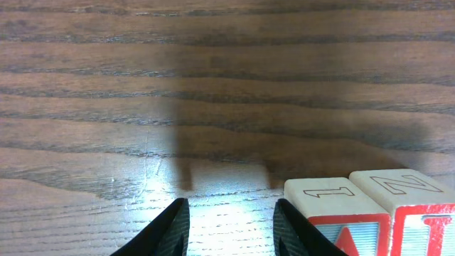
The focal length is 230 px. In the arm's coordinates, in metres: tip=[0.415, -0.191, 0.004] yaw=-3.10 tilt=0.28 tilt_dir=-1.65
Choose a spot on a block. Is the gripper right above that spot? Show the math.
Block: pixel (350, 219)
Spot straight below the gripper: (226, 196)
Offset right in the image: about 0.041 m
Offset up in the image: about 0.006 m (measured in the arm's xy plane; from this camera angle, the point appears below the landing spot)
Image right, in the arm's axes = (cos(yaw), sin(yaw)) = (cos(-3.10), sin(-3.10)) = (-0.999, -0.042)
Image up, in the arm's axes = (-sin(yaw), cos(yaw)) = (0.042, -0.999)
Move = offset right * image right + offset up * image up = 0.041 * (-0.999, -0.042) + 0.006 * (0.042, -0.999) = (-0.041, -0.008) m
New position = tip + move = (0.415, -0.191) + (-0.041, -0.008) = (0.374, -0.199) m
Distance to move = sqrt((-0.041)^2 + (-0.008)^2) = 0.042 m
Lined up (within 0.02 m)? 0.042 >= 0.02, so no
